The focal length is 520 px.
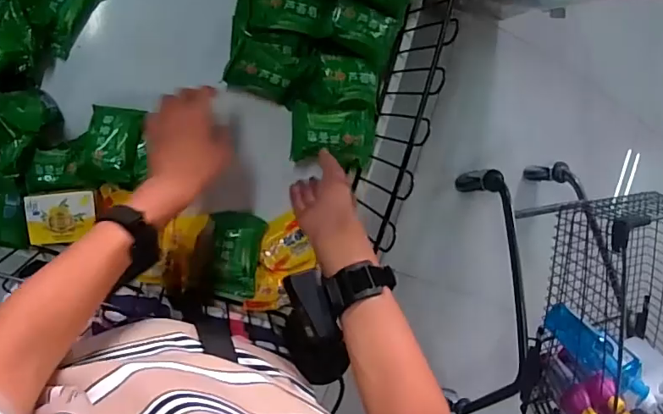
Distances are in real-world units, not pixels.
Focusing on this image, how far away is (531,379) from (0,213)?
3.938 feet

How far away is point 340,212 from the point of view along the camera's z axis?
535mm

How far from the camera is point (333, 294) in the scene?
0.498m

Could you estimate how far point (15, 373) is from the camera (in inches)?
11.61

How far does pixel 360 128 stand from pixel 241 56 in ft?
0.558

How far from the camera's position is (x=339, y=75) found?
0.629m

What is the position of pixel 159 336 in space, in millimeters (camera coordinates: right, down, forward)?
(-161, 122, 463)

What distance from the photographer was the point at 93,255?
39.1 cm

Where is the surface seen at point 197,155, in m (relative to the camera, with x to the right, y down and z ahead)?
(-0.132, -0.052, 0.506)

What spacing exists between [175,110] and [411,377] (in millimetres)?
350

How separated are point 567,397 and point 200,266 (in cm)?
88.1

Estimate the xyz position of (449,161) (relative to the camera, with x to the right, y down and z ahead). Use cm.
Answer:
(34.8, -13.5, 149.0)

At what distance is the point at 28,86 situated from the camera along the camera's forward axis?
0.579m

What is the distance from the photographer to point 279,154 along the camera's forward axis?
0.681 metres

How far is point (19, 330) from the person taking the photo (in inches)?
12.37

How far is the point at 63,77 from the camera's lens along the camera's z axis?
597 mm

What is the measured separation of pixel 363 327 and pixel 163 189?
0.228 m
